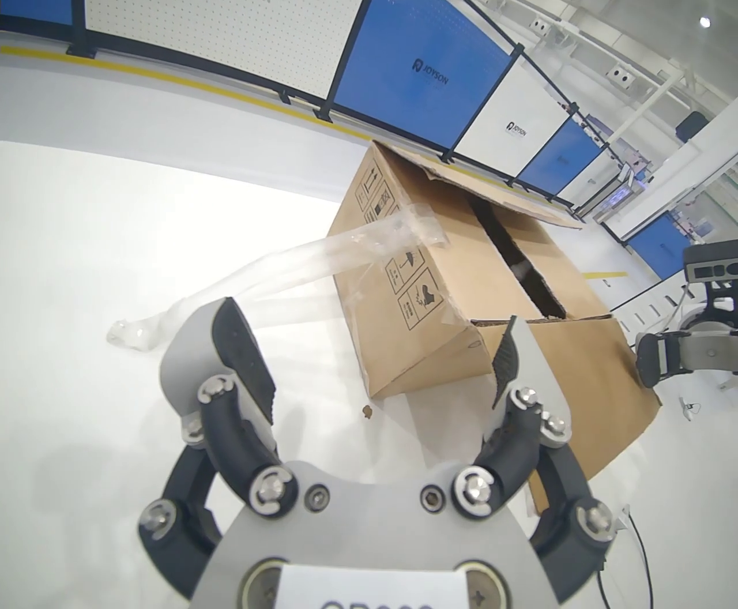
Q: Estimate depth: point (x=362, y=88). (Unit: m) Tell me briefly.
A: The distance from the camera to point (x=362, y=88) is 2.116 m.
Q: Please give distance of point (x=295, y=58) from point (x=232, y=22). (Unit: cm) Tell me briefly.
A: Between point (x=295, y=58) and point (x=232, y=22), the distance is 42.3 cm.
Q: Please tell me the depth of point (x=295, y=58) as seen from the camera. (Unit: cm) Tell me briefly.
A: Point (x=295, y=58) sits 179.5 cm from the camera.
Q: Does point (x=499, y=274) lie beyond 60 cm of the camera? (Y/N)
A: N
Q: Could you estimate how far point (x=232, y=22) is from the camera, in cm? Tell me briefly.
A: From where the picture was taken, point (x=232, y=22) is about 150.6 cm away.
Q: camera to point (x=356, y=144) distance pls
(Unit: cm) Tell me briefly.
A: Point (x=356, y=144) sits 219.1 cm from the camera.
